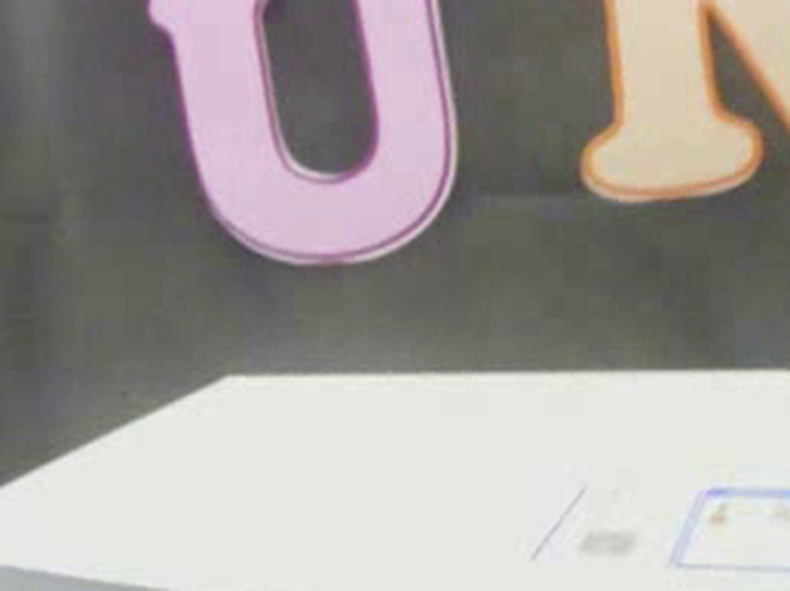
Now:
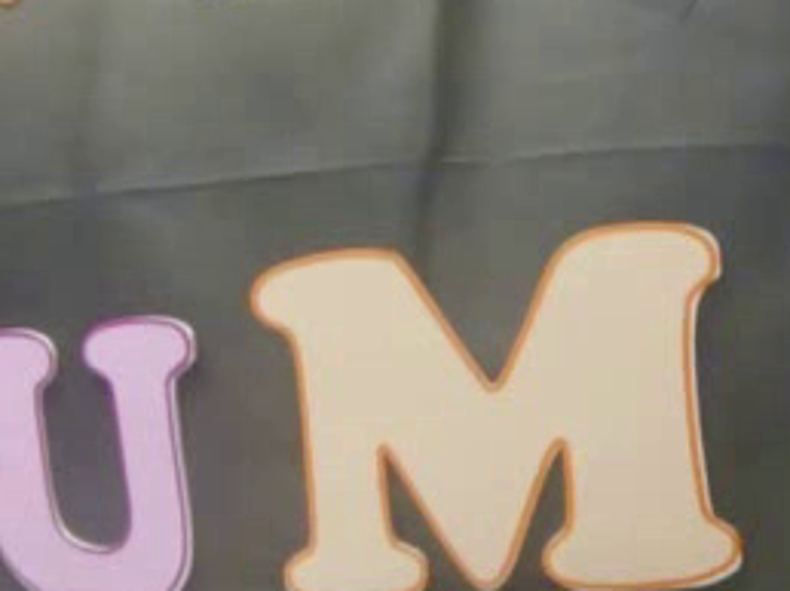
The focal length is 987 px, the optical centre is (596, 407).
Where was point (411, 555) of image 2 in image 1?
[742, 128]
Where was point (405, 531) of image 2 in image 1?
[734, 99]
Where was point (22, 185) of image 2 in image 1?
out of view
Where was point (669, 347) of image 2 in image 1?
out of view
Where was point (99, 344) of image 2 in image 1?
out of view
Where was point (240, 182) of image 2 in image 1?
out of view
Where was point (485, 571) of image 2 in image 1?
out of view
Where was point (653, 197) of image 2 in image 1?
out of view
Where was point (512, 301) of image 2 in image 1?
out of view
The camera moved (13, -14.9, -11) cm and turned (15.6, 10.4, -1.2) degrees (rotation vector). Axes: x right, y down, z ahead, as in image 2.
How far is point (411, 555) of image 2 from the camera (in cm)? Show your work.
In image 1: (742, 128)
Lens distortion: too large to triangulate
Estimated depth ≈ 77.8 cm
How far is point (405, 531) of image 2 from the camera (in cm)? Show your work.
In image 1: (734, 99)
Lens distortion: too large to triangulate
Estimated depth ≈ 77.9 cm
